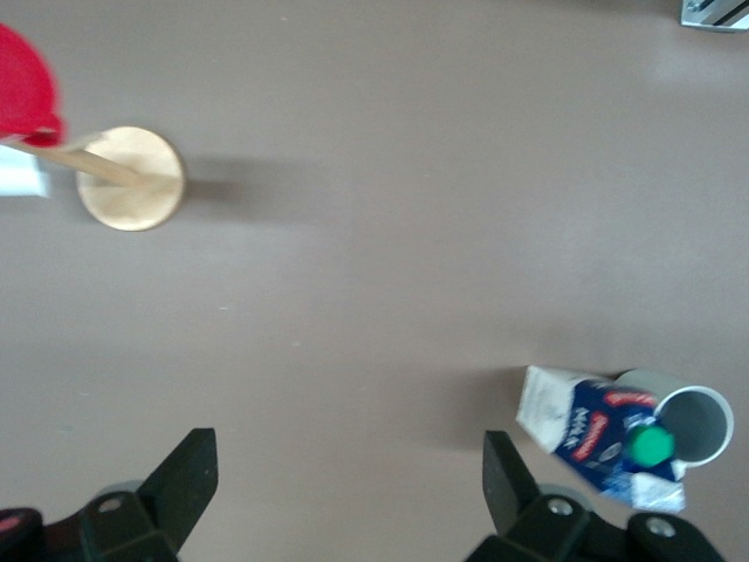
With respect to the fingers, the green cap located at <648, 441> is located on the right.
The fingertips would come level with the green cap located at <648, 441> after a forward move of one hundred ninety-two millimetres.
